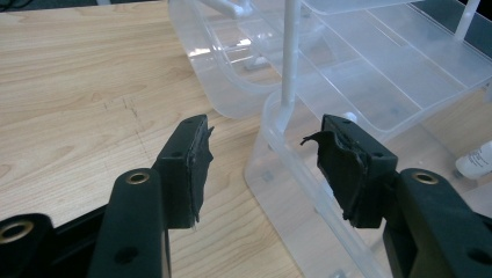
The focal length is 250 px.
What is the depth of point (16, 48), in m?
0.310
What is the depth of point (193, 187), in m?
0.081
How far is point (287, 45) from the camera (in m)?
0.165
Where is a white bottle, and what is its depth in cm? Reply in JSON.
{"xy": [476, 161], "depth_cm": 31.2}
